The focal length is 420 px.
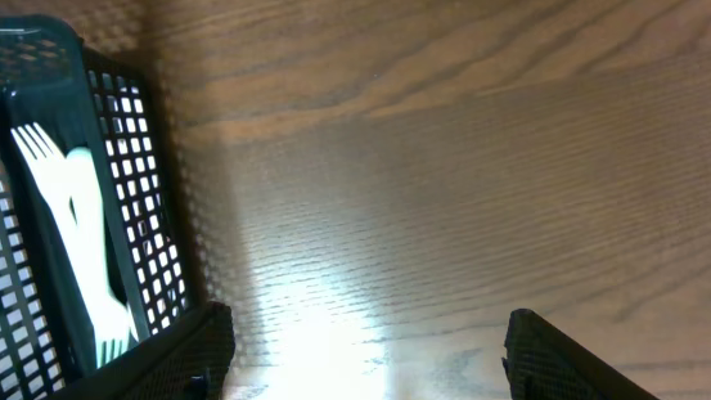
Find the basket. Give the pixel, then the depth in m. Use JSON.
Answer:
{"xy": [36, 215], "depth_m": 0.301}

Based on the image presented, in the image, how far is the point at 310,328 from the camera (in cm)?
31.5

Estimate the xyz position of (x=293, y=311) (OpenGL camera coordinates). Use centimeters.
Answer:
(-4.5, -8.3, -31.4)

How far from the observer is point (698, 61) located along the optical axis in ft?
0.860

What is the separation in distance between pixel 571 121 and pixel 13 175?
15.15 inches

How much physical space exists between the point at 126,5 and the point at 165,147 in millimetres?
98

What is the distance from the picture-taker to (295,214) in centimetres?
30.0

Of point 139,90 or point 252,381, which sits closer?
point 139,90

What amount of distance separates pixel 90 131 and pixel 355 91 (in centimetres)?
15.6

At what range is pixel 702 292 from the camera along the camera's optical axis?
0.290m

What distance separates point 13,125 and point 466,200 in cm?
31.9

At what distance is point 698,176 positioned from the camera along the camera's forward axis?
276 millimetres

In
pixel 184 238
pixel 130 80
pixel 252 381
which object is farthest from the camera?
pixel 252 381

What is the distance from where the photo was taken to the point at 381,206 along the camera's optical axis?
11.60 inches

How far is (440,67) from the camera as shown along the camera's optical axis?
27.4 centimetres

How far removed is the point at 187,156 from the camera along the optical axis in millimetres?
297

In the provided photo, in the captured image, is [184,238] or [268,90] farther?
[184,238]

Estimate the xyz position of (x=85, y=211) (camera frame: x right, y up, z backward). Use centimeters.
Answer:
(-18.8, -0.8, -29.5)
